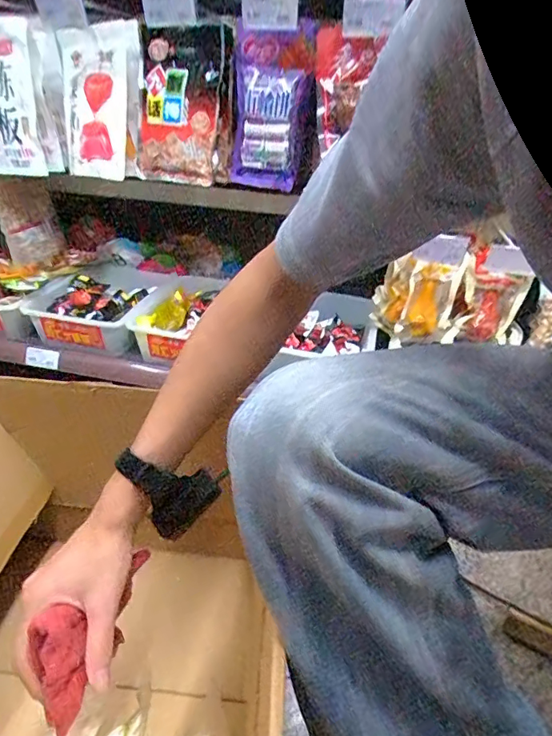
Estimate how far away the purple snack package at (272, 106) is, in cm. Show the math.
Edges: (300, 20), (293, 191)
True size ≈ 26.5 cm
Apparent size = sqrt((300 - 293)^2 + (191 - 20)^2) = 171 px
Focal length ≈ 480 px
Depth = focal length * true size / apparent size = 480 * 26.5 / 171 = 74.4 cm
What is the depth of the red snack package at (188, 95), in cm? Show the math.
Edges: (189, 26), (184, 183)
True size ≈ 25.2 cm
Apparent size = sqrt((189 - 184)^2 + (183 - 26)^2) = 157 px
Depth = focal length * true size / apparent size = 480 * 25.2 / 157 = 77.0 cm
